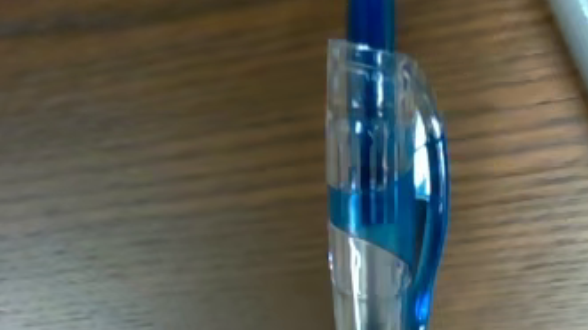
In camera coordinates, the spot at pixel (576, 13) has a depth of 61 mm.
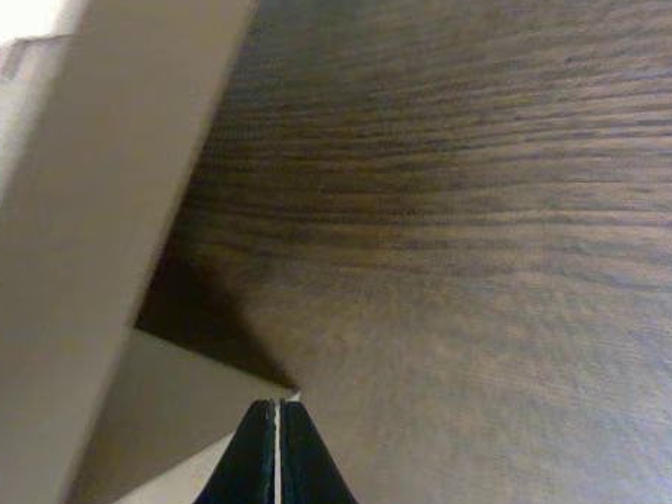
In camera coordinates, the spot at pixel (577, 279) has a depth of 130 mm.
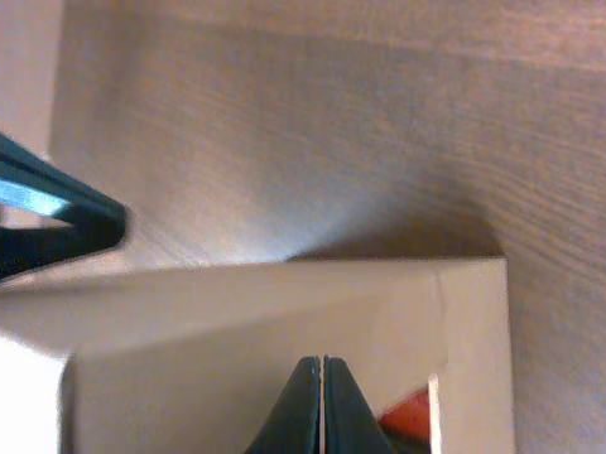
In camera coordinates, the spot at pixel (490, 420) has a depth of 216 mm.
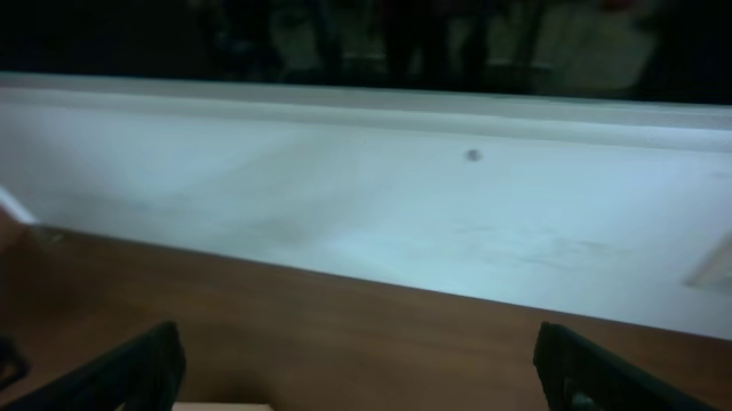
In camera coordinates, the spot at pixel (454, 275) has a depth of 674 mm.
